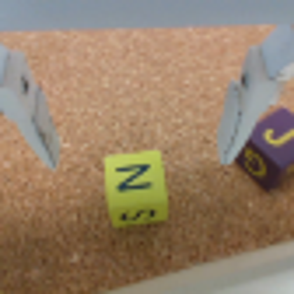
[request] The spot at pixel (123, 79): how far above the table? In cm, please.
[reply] 0.0 centimetres.
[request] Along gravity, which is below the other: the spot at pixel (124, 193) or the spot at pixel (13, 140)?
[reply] The spot at pixel (13, 140).
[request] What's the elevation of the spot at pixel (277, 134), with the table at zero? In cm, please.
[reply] 3.5 centimetres.
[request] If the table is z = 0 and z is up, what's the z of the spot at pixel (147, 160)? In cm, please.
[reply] 3.5 centimetres.
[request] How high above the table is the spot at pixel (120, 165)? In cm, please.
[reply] 3.5 centimetres.
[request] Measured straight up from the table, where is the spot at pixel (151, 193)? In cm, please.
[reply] 3.4 centimetres.
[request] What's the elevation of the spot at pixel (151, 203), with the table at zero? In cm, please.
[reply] 3.2 centimetres.
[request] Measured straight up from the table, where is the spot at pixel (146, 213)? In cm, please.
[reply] 2.0 centimetres.
